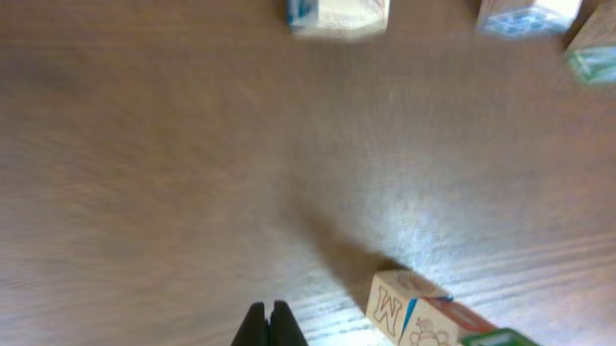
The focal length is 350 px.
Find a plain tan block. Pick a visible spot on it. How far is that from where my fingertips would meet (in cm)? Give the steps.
Where the fingertips would meet: at (268, 320), depth ≈ 9.5 cm
Plain tan block: at (400, 286), depth ≈ 18.9 cm
Forward = object depth − fingertip depth = 18.9 − 9.5 = 9.4 cm
Right of the fingertips ≈ 7.0 cm
Down from the fingertips ≈ 1.5 cm
Straight-line distance = √(forward² + right² + down²) = √(9.4² + 7.0² + 1.5²) = 11.8 cm
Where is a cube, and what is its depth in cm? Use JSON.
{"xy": [514, 20], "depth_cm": 16.9}
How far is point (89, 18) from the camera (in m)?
0.132
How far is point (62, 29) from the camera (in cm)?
13.0
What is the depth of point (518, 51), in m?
0.199
